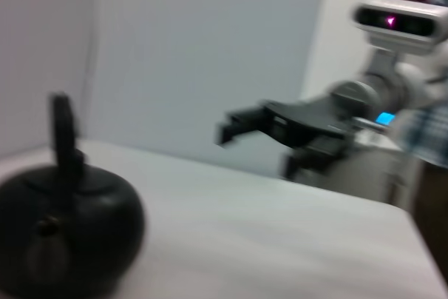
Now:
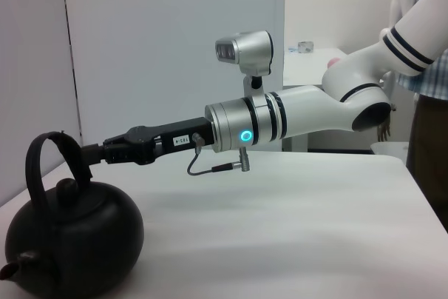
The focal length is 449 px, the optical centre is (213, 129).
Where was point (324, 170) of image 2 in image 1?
[324, 205]
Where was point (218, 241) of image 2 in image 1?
[195, 243]
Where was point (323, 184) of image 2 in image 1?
[321, 216]
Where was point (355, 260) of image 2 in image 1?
[342, 291]
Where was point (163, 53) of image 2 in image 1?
[181, 56]
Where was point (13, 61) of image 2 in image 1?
[28, 26]
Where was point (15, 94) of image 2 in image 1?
[22, 59]
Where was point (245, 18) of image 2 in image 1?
[271, 36]
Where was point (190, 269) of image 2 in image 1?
[157, 262]
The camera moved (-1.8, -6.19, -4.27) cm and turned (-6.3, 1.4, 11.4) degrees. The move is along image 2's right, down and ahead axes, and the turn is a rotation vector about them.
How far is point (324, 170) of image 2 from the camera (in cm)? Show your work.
Same point in image 1: (324, 205)
Lens distortion: small
Without the rotation = (324, 205) rotated by (6.3, -1.4, -11.4) degrees = (319, 133)
Disparity in y = 133 − 170 = -37 px
Pixels from centre = 133 − 129 = 4 px
Depth = (focal length × move down − pixels from centre × move ahead) ÷ disparity = (449 × (-6.19) − 4 × (-4.27)) ÷ (-37) = (-2779.31 − (-17.08)) ÷ (-37) = -2762.23 ÷ (-37) = 74.7 cm
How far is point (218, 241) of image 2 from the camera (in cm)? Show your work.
Same point in image 1: (195, 243)
Lens distortion: small
Without the rotation = (195, 243) rotated by (6.3, -1.4, -11.4) degrees = (202, 194)
Disparity in y = 194 − 241 = -47 px
Pixels from centre = 194 − 129 = 65 px
Depth = (focal length × move down − pixels from centre × move ahead) ÷ disparity = (449 × (-6.19) − 65 × (-4.27)) ÷ (-47) = (-2779.31 − (-277.55)) ÷ (-47) = -2501.76 ÷ (-47) = 53.2 cm
